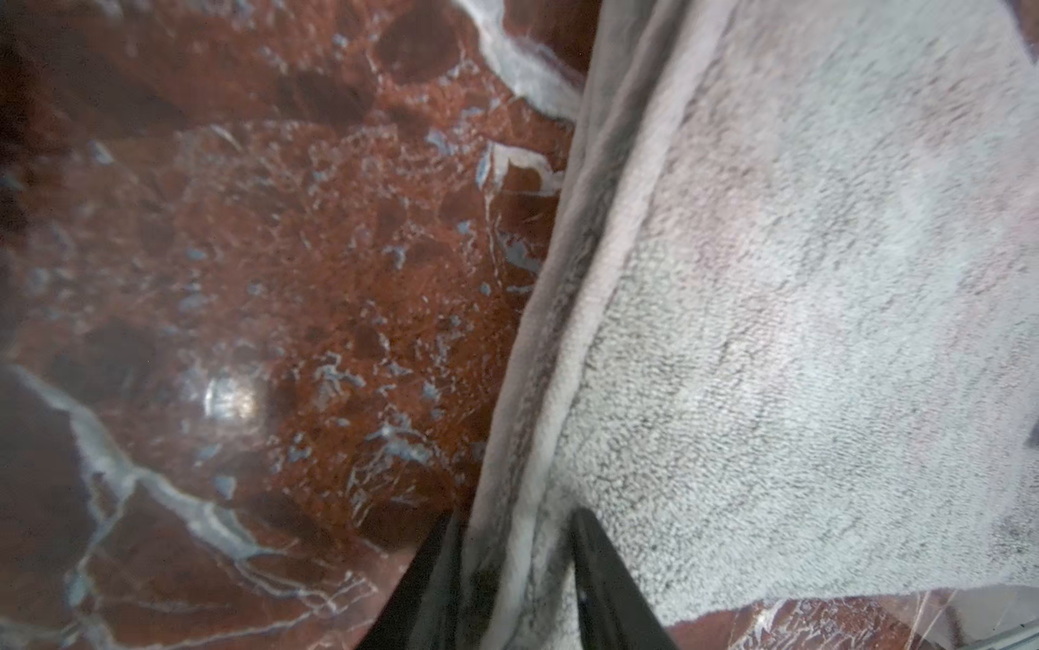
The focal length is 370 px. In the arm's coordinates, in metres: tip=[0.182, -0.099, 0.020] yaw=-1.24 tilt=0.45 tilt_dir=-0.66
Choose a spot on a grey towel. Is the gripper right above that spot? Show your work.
Grey towel: at (788, 314)
Spot straight below the gripper: (514, 534)
Offset right in the picture ≈ 0.073 m
Offset up in the picture ≈ 0.051 m
Picture right, in the arm's axes = (cos(yaw), sin(yaw)) = (cos(-1.24), sin(-1.24)) = (0.325, -0.946)
Picture up, in the arm's axes = (-sin(yaw), cos(yaw)) = (0.946, 0.325)
Move = offset right × picture right + offset up × picture up = 0.073 × (0.325, -0.946) + 0.051 × (0.946, 0.325) = (0.072, -0.052) m
Goal = tip + move = (0.182, -0.099) + (0.072, -0.052) = (0.254, -0.151) m
Length of the move = √(0.072² + (-0.052)²) = 0.089 m
Lined up (within 0.02 m)? 0.089 ≥ 0.02, so no
